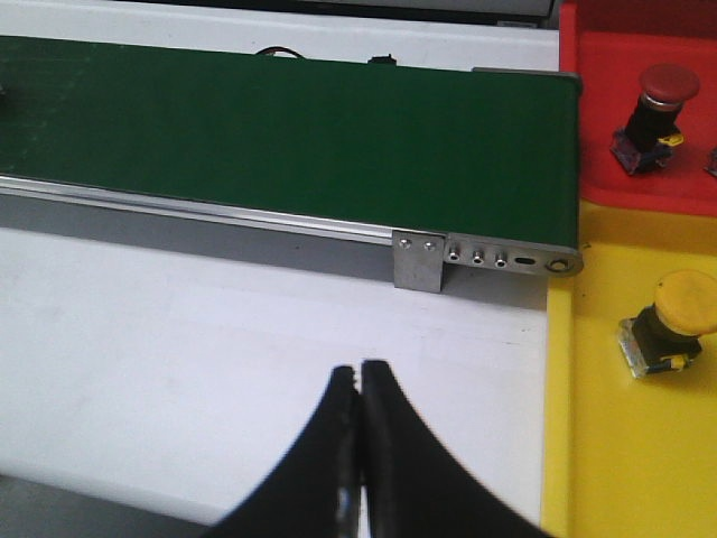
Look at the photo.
how far forward must the claw go to be level with the yellow tray at pixel [631, 443]
A: 28.7 centimetres
B: 17.1 centimetres
Answer: B
How far must the arm move sideways so the gripper is aligned with the yellow tray at pixel [631, 443]?
A: left: 15.8 centimetres
B: right: 15.8 centimetres
Answer: B
How much left-right adjustment before the fingers are lined up with the yellow button at pixel [686, 294]?
A: left: 17.0 centimetres
B: right: 17.0 centimetres
Answer: B
Give me the in-plane correction for aiming the gripper at the red button at pixel [668, 83].
A: left: 20.6 centimetres; up: 4.8 centimetres
B: left: 20.6 centimetres; down: 4.8 centimetres
C: right: 20.6 centimetres; up: 4.8 centimetres
D: right: 20.6 centimetres; down: 4.8 centimetres
Answer: C
If I'm looking through this camera, how far away is the red button at pixel [668, 83]?
A: 37.6 centimetres
B: 10.0 centimetres
C: 24.2 centimetres
D: 15.6 centimetres
Answer: A
In the end effector's frame, where vertically is the yellow tray at pixel [631, 443] compared with the gripper's line of pointing?
A: down: 14.6 centimetres
B: up: 14.6 centimetres
Answer: A
